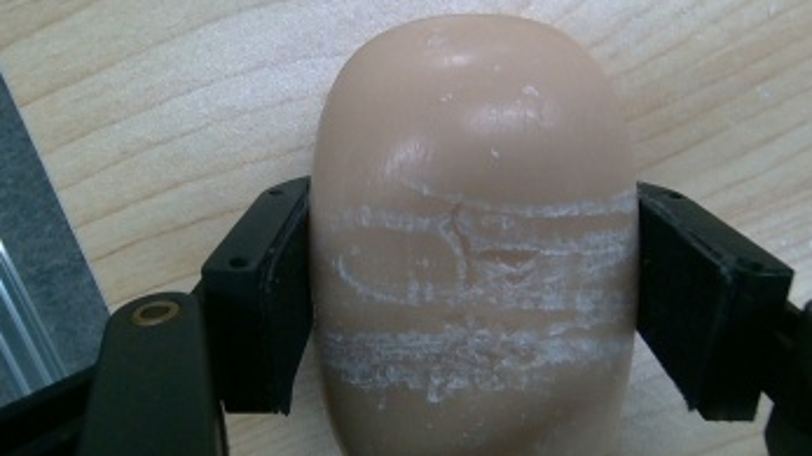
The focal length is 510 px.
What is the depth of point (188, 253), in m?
0.108
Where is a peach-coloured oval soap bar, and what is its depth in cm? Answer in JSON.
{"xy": [473, 195], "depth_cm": 6.8}
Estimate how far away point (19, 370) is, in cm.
86.9
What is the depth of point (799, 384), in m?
0.061
